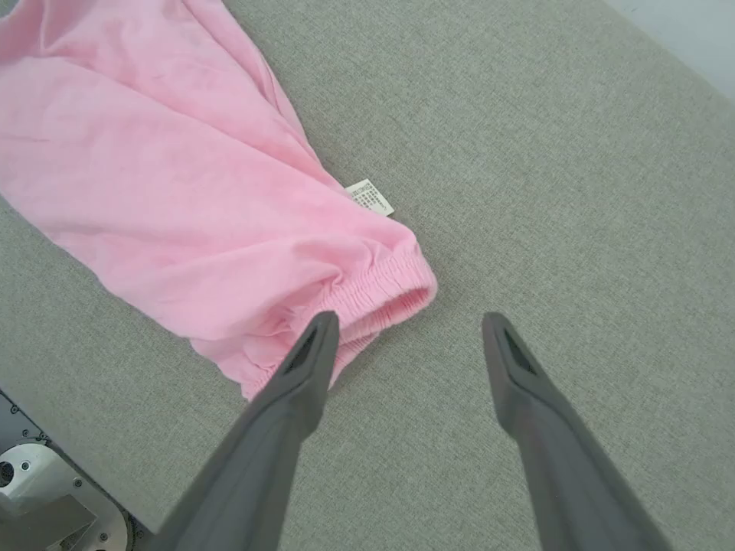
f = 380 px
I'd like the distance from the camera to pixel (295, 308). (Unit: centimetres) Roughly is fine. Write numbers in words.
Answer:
nineteen centimetres
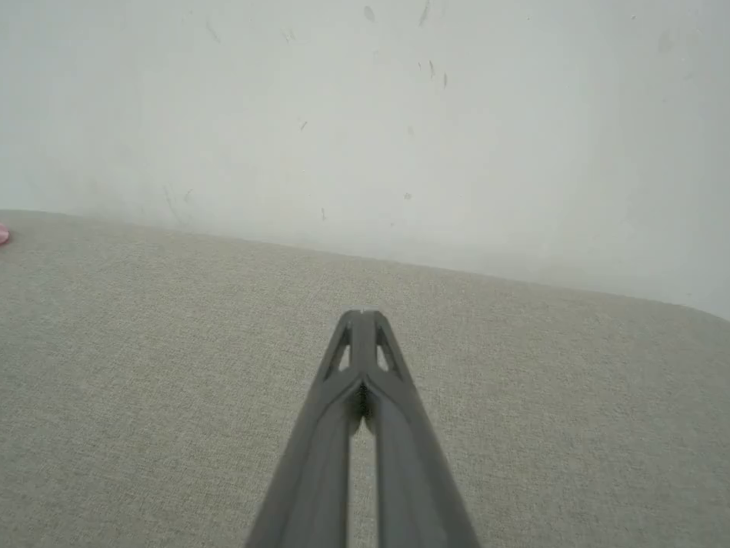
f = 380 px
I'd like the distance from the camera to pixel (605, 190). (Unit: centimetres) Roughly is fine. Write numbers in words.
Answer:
forty-nine centimetres
